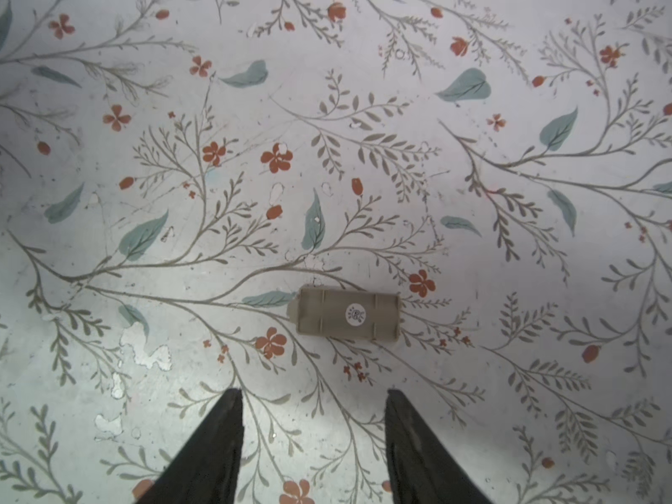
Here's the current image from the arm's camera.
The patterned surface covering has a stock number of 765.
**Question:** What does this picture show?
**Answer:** It shows a small beige-grey rectangular object lying on a pale surface with a floral pattern, with two dark gripper fingers at the bottom edge.

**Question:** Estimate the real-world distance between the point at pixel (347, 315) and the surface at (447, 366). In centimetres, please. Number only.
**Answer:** 6

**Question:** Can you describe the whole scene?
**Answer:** A pale surface printed with branching stems, blue-green leaves and small reddish flowers fills the view. A beige-grey rectangular object with a round whitish mark rests near the middle. Two dark gripper fingers reach in from the bottom, and a few shiny patches that look like wet spots or glare are on the left.

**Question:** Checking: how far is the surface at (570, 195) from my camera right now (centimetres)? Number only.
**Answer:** 18

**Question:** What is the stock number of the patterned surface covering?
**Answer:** Its stock number is 765.

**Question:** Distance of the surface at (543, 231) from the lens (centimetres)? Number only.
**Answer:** 17

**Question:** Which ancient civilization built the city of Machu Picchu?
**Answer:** The Inca built Machu Picchu.

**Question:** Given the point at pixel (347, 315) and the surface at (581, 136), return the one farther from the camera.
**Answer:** surface at (581, 136)

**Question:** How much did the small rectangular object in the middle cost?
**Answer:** I can't tell its price from the photo.

